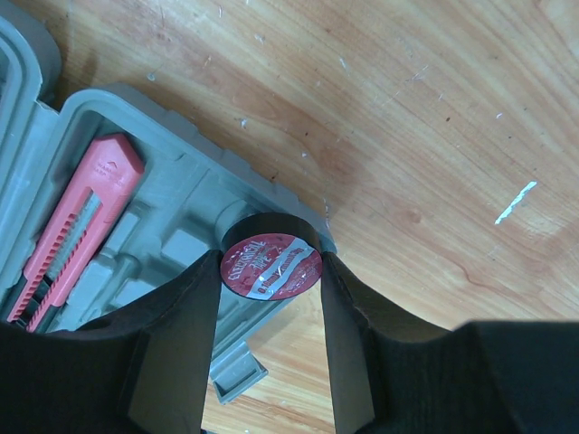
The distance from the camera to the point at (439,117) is 14 centimeters.
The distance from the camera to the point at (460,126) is 15 centimeters.
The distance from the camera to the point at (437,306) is 21 centimeters.
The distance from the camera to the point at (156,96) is 14 centimeters.
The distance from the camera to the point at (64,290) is 18 centimeters.
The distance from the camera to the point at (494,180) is 16 centimeters.
